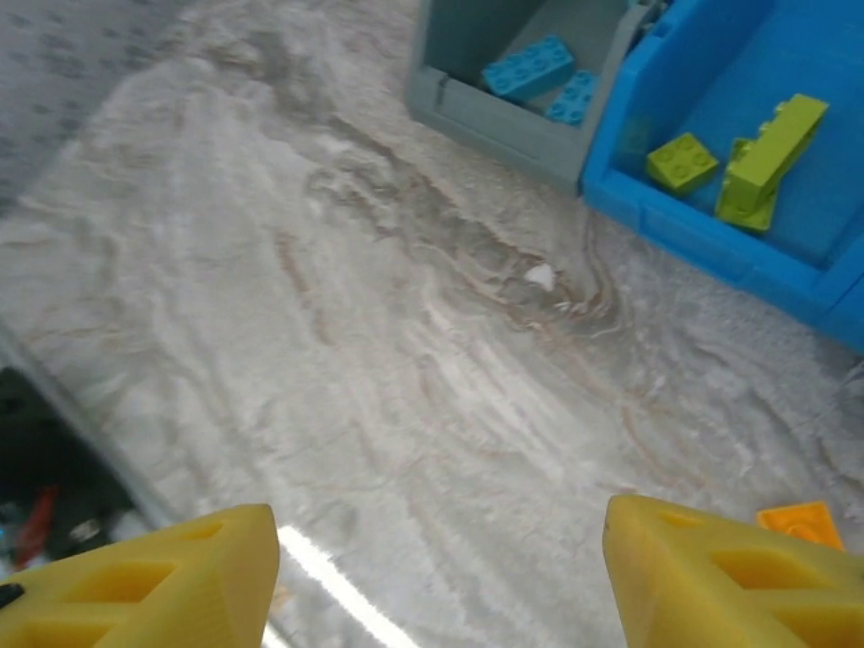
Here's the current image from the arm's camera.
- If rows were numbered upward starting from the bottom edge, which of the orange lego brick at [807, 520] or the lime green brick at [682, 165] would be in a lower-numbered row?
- the orange lego brick
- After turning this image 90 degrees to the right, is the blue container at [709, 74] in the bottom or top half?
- bottom
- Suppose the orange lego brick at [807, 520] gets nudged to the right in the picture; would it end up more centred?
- no
